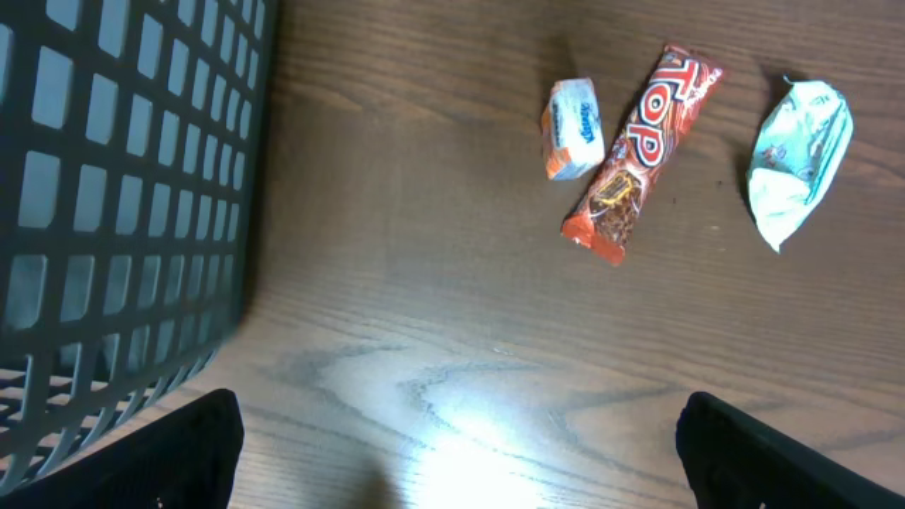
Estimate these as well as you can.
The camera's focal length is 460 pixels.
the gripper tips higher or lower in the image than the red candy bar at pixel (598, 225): lower
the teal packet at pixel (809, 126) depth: 12.4 inches
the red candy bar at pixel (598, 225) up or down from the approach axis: down
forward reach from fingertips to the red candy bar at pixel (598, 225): 9.6 inches
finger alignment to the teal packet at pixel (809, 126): 9.7 inches right and 0.5 inches up
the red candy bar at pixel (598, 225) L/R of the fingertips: right
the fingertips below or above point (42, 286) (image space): below
